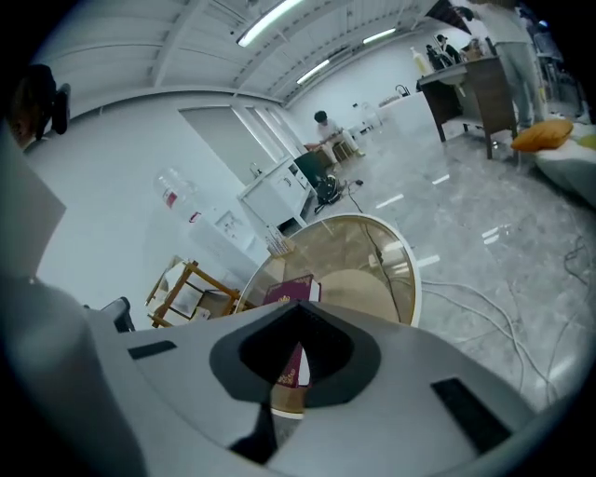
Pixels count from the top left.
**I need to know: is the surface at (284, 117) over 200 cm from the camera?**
yes

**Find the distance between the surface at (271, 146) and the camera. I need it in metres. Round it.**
3.09 m from the camera.

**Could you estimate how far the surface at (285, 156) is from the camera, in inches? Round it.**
84 in.

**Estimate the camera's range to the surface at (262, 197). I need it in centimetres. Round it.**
The depth is 167 cm.

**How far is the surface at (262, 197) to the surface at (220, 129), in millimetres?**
That's roughly 1893 mm.

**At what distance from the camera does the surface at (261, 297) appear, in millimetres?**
It's about 571 mm away.

